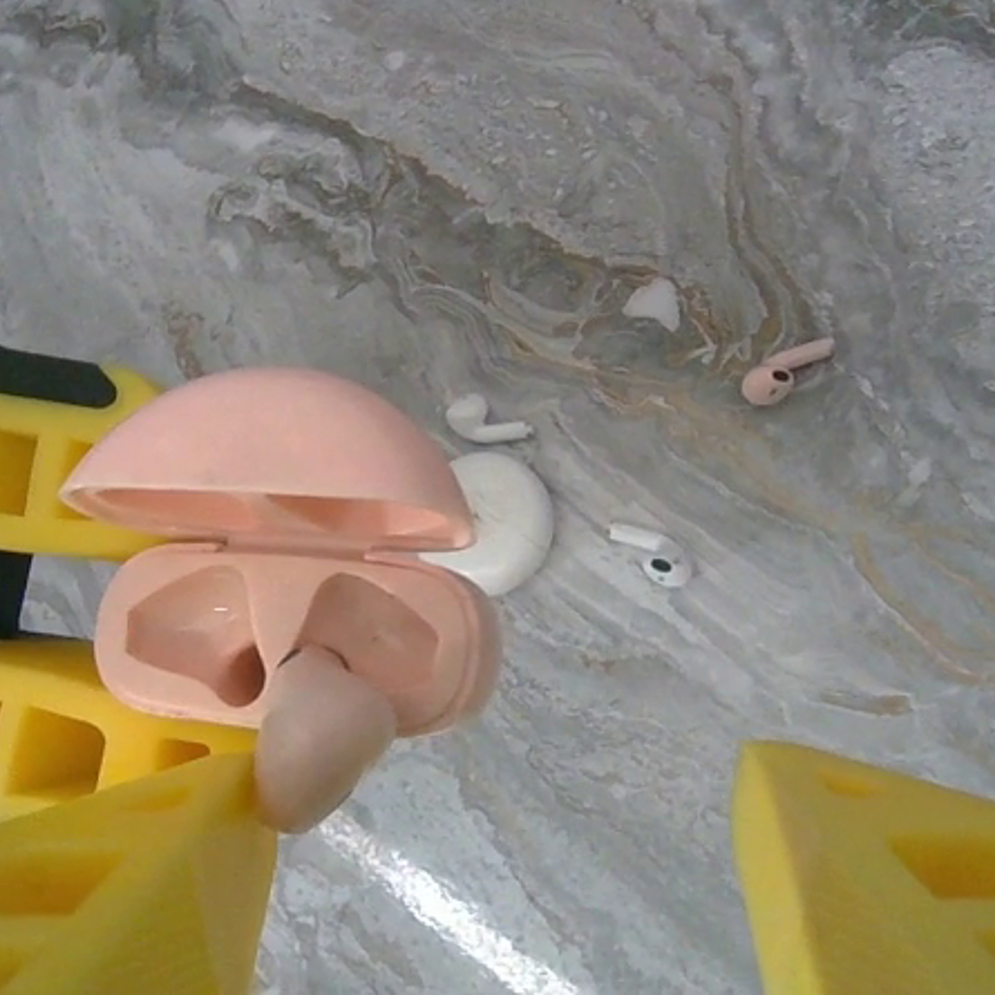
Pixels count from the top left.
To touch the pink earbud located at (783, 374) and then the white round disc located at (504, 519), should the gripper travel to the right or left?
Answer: left
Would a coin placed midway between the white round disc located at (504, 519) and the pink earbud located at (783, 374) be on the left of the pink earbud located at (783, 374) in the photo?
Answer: yes
